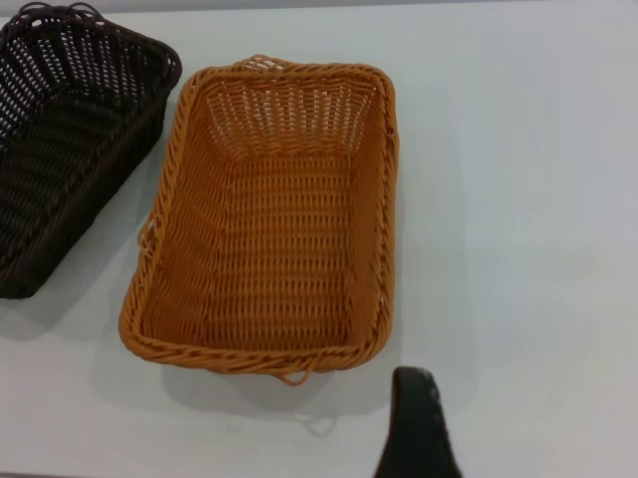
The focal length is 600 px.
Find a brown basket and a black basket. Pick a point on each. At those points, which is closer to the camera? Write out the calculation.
Brown basket: pixel (269, 229), depth ≈ 54.7 cm
Black basket: pixel (69, 128), depth ≈ 62.9 cm
Depths: 54.7 < 62.9
Closer: brown basket
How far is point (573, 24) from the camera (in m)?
0.644
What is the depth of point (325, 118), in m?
0.563
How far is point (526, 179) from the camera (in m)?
0.551
